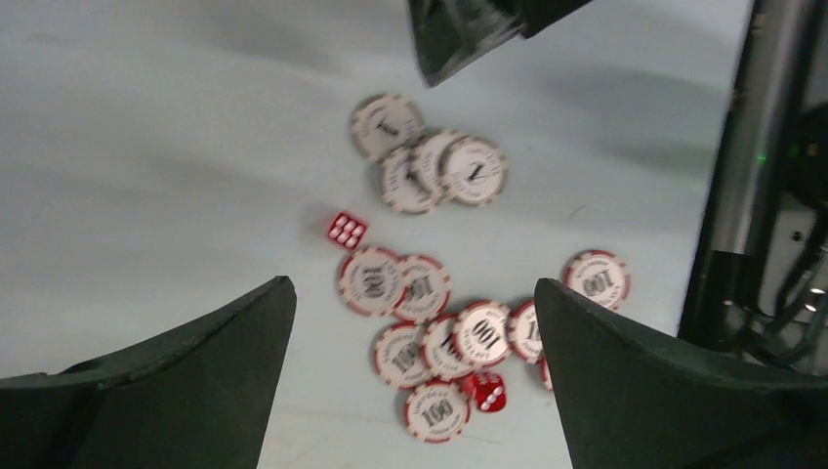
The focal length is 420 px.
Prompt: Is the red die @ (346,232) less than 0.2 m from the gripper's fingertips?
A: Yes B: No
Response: A

